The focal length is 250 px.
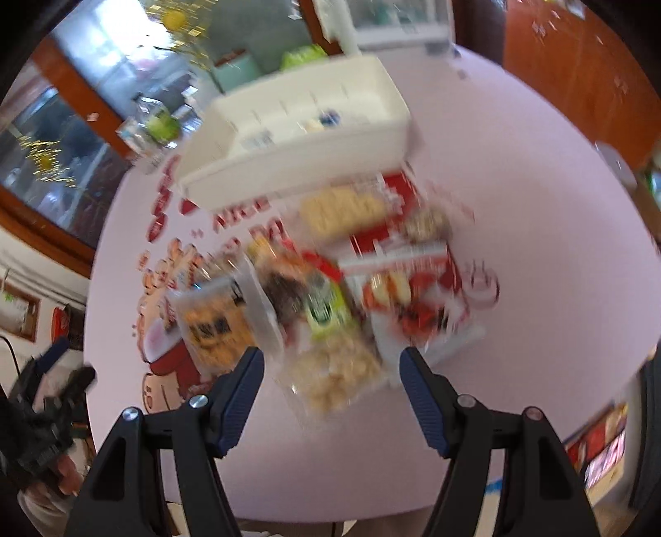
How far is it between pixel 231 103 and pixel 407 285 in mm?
452

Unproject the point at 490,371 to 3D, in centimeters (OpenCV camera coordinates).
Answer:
(14.4, 7.9, 18.5)

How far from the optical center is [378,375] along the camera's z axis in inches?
7.68

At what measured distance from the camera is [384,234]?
257 millimetres

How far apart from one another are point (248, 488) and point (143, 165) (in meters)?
0.74

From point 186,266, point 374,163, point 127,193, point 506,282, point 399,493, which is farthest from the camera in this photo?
point 127,193

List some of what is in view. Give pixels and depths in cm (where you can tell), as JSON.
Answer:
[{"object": "green packet", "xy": [326, 314], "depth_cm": 22.5}, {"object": "pink round table", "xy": [537, 256], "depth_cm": 20.5}, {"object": "orange packet", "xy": [215, 326], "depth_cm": 20.7}, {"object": "red packet", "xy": [413, 297], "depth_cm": 18.3}, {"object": "yellow packet", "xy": [343, 210], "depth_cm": 24.3}, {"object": "white bin", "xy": [297, 136]}]

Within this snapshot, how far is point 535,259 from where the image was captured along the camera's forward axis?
20.5 centimetres

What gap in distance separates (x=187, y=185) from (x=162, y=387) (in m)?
0.27

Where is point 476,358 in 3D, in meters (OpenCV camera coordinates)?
(0.130, 0.067, 0.194)

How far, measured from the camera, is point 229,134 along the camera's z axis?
1.294 feet

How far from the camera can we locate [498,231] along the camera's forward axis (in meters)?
0.23

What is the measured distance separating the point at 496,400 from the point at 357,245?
0.683 feet

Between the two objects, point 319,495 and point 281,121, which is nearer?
point 319,495

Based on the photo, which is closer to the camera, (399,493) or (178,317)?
(399,493)

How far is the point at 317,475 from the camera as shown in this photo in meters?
0.19

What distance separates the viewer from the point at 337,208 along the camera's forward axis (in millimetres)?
244

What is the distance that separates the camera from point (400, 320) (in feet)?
0.59
